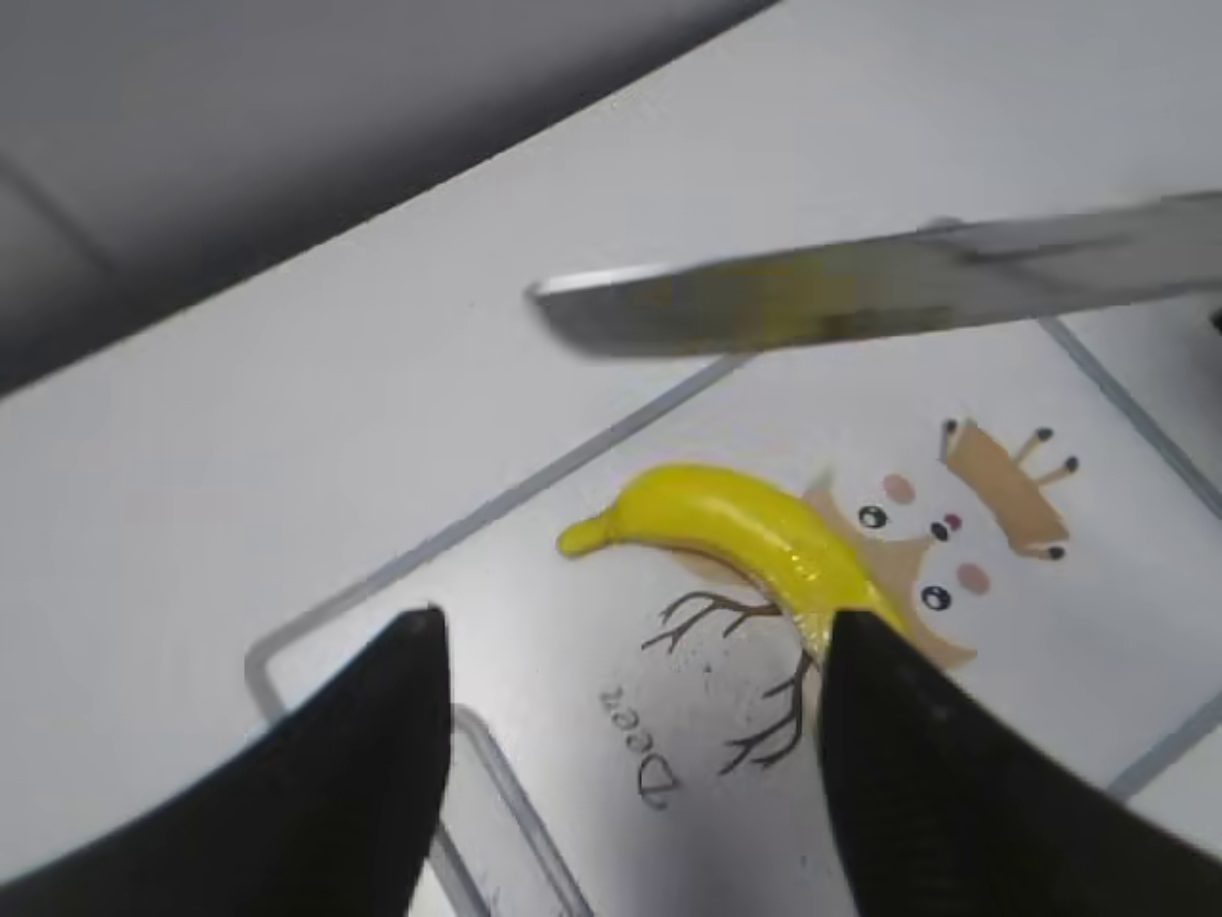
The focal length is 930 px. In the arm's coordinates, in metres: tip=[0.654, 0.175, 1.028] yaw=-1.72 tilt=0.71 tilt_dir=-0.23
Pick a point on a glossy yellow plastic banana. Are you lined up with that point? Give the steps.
Glossy yellow plastic banana: pixel (722, 514)
Where the gripper would land if lowered vertically: (574, 744)
Gap right in the image ≈ 0.052 m
Gap up in the image ≈ 0.082 m
Image right, in the arm's axes = (cos(yaw), sin(yaw)) = (cos(-1.72), sin(-1.72)) = (-0.149, -0.989)
Image up, in the arm's axes = (-sin(yaw), cos(yaw)) = (0.989, -0.149)
Move = gap right × image right + gap up × image up = 0.052 × (-0.149, -0.989) + 0.082 × (0.989, -0.149) = (0.073, -0.064) m
Target = tip + move = (0.654, 0.175) + (0.073, -0.064) = (0.727, 0.111) m
Length of the move = √(0.073² + (-0.064)²) = 0.097 m
Lined up (within 0.02 m)? 0.097 ≥ 0.02, so no
